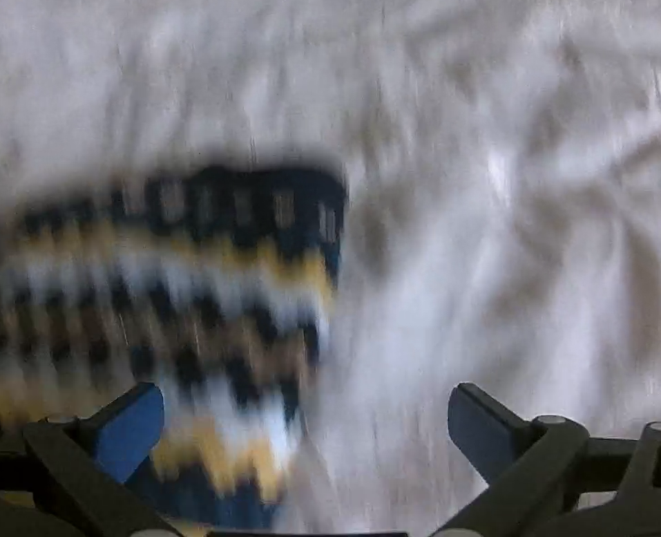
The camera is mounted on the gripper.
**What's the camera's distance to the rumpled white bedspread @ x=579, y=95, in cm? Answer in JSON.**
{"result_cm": 26.5}

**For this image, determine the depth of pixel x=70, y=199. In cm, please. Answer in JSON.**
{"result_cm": 21.4}

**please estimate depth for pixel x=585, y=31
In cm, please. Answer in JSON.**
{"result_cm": 29.5}

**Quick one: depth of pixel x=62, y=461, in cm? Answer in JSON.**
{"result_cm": 7.4}

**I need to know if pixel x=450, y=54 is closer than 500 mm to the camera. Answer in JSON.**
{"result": true}

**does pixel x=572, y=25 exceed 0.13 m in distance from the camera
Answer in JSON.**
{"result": true}

